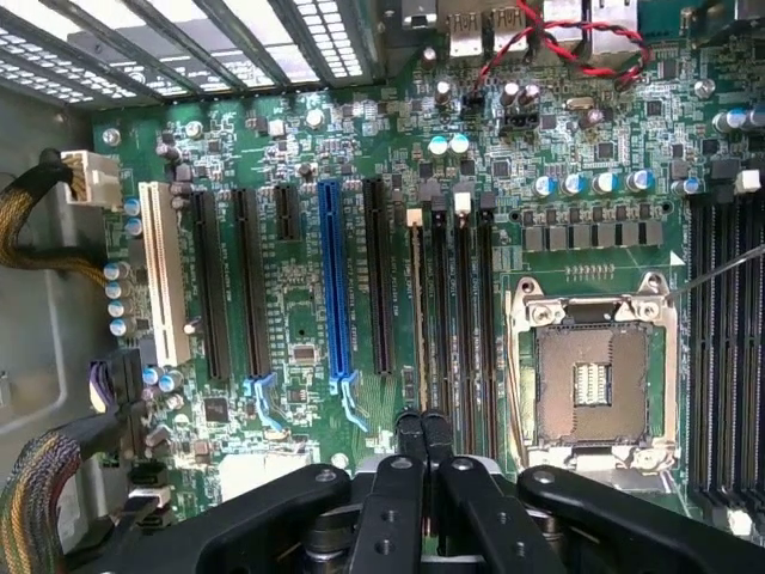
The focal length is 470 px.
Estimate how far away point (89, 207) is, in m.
0.227
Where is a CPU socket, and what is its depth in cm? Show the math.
Position in the image: (592, 383)
Endpoints: (591, 295), (591, 470)
Span in pixels = 470 - 295 = 175 px
True span ≈ 8.2 cm
Depth = focal length · true span / span in pixels = 470 · 8.2 / 175 = 22.0 cm
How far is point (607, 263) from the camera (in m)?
0.213
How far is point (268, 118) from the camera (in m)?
0.220
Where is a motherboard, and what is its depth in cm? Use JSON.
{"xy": [300, 324], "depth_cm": 22.9}
